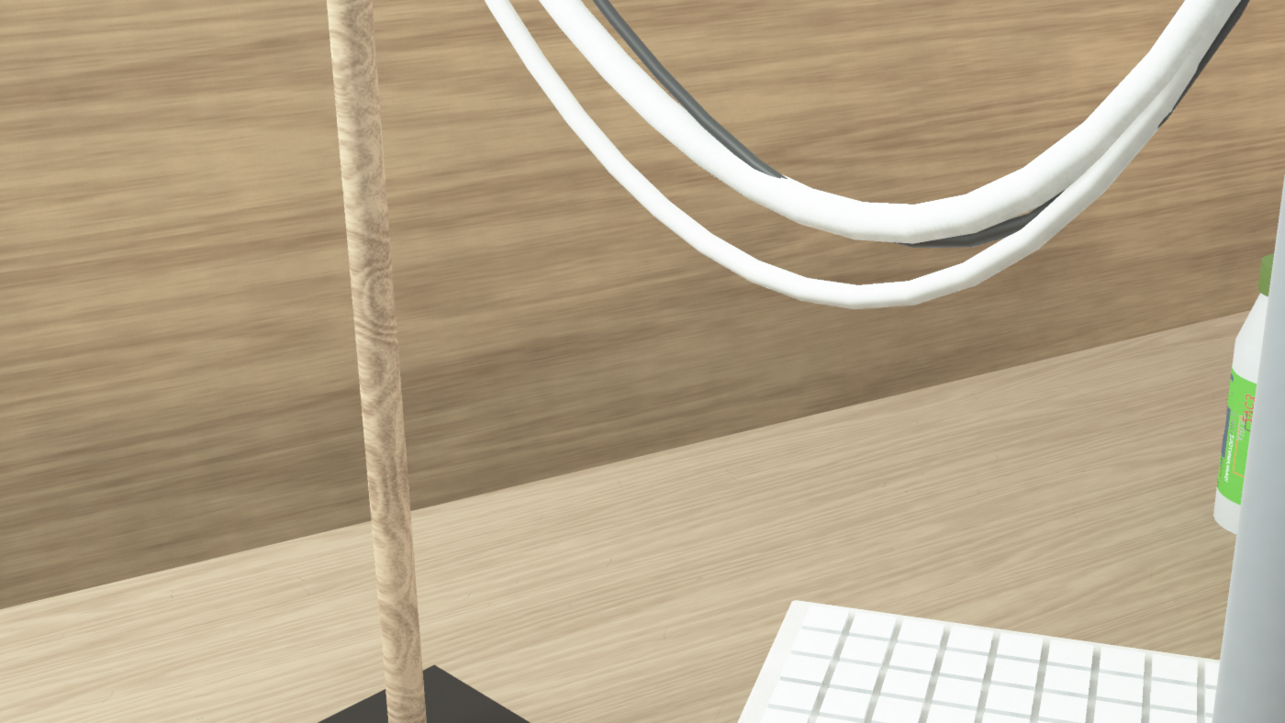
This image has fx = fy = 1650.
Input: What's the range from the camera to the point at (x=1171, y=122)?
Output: The point at (x=1171, y=122) sits about 108.9 centimeters away.
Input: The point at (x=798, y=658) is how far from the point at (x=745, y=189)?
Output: It comes to 28.8 centimeters.
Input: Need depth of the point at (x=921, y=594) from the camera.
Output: Maybe 70.7 centimeters.
